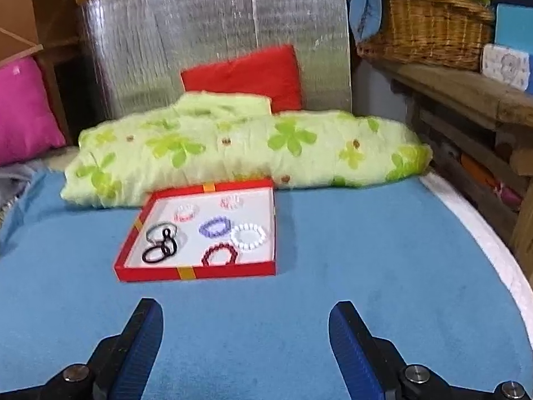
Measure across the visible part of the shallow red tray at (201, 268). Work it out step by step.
Actual span ~ 27.8 cm
Opposite edges: (128, 234), (275, 227)
Span in the image = sqrt((275 - 128)**2 + (234 - 227)**2) = 147 px
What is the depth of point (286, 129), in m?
0.720
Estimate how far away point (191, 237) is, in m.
0.627
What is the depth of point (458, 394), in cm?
7.1
